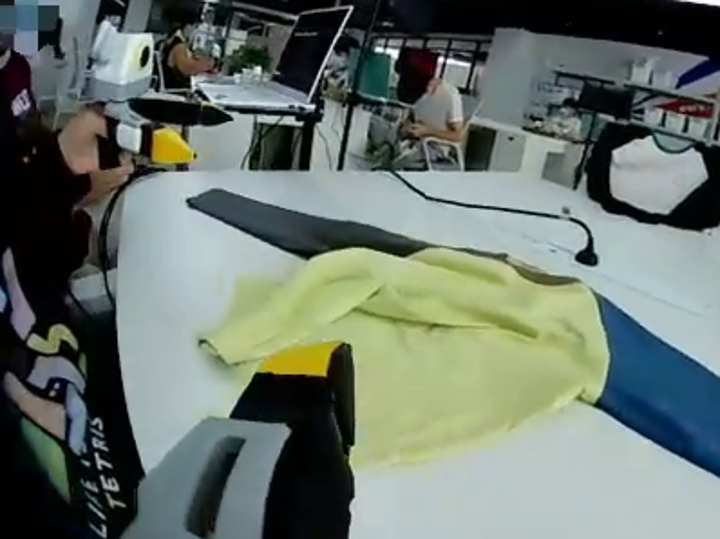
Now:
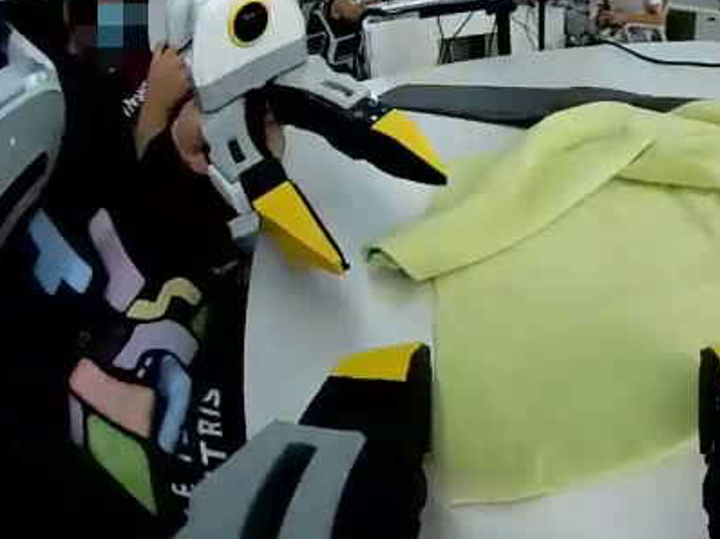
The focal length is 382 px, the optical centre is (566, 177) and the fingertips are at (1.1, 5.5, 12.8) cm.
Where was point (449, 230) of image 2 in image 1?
[245, 333]
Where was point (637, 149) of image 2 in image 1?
[371, 290]
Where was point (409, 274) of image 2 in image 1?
[224, 359]
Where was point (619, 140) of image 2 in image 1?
[363, 280]
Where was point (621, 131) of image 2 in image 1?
[365, 273]
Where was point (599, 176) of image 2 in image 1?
[342, 308]
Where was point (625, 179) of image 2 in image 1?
[362, 311]
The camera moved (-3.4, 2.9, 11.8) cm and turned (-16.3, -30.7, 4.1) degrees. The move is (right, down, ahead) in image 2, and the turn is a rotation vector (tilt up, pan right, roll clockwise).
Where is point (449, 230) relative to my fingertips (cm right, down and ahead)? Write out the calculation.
In image 1: (245, 333)
Lens distortion: too large to triangulate
Depth by eye ≈ 17.5 cm
Right of the camera ≈ -5.6 cm
Down from the camera ≈ 2.5 cm
Offset = (right, down, depth) − fingertips = (-5.6, 2.5, 17.5) − (1.1, 5.5, 12.8) = (-6.7, -3.0, 4.7) cm
If I closed now, would that point be between the fingertips? no
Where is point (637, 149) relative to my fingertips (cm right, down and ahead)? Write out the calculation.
In image 1: (371, 290)
Lens distortion: too large to triangulate
Depth by eye ≈ 24.8 cm
Right of the camera = (x − centre x) × depth / focal length = (637 − 566) × 24.8 / 382 = 4.6 cm
Down from the camera = (y − centre y) × depth / focal length = (149 − 177) × 24.8 / 382 = -1.8 cm
Offset = (right, down, depth) − fingertips = (4.6, -1.8, 24.8) − (1.1, 5.5, 12.8) = (3.5, -7.3, 12.0) cm
If I closed now, would that point be between the fingertips? no
